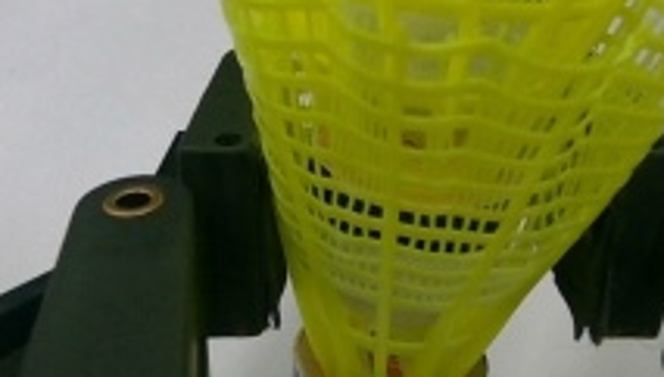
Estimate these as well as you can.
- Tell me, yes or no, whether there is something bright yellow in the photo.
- Yes
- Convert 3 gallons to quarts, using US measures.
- 12 quarts
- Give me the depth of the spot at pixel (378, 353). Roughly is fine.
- About 3 inches
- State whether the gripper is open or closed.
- Open, with its jaws apart
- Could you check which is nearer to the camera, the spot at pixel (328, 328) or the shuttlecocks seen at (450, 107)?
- The shuttlecocks seen at (450, 107)
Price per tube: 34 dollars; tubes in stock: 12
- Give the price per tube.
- 34 dollars
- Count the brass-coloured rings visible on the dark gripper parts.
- One
